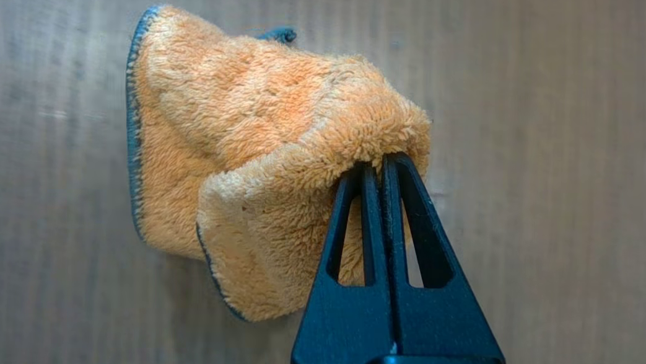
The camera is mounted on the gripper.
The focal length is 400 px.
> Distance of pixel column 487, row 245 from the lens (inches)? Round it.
9
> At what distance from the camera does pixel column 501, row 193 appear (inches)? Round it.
9
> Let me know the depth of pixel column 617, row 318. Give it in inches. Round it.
10
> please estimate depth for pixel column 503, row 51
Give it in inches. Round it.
9
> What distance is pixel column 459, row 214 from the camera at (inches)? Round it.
9
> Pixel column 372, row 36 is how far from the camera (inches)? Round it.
9
